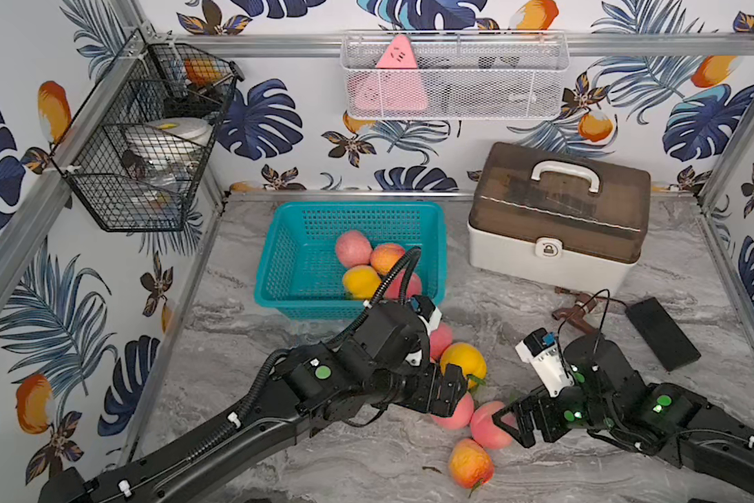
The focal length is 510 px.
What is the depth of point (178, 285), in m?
1.121
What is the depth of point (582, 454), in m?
0.861
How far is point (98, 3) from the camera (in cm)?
84.2
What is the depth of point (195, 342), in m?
0.995
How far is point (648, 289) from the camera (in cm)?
107.9
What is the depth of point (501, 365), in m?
0.964
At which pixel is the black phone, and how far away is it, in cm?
(657, 328), 99.8 cm
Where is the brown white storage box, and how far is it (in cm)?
(538, 214), 93.2 cm
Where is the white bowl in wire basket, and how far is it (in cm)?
(170, 145), 81.8 cm
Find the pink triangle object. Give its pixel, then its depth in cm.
(396, 85), 91.0 cm
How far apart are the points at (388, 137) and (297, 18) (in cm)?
31.3
